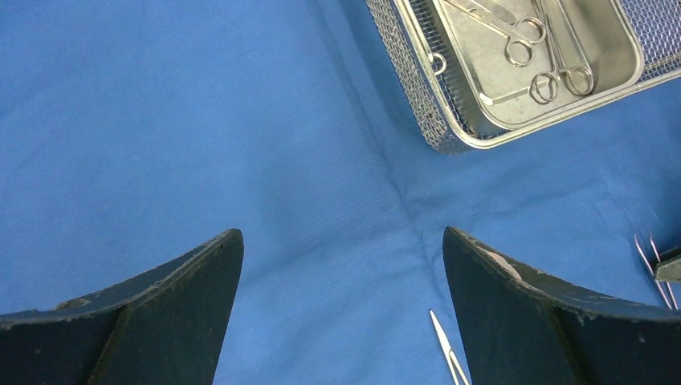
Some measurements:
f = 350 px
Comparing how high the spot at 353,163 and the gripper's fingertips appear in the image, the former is higher.
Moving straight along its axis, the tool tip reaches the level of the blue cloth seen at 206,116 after 6.1 inches.
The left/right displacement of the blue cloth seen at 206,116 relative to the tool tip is 4.5 inches to the left.
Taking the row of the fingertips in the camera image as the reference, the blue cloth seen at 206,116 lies above it.
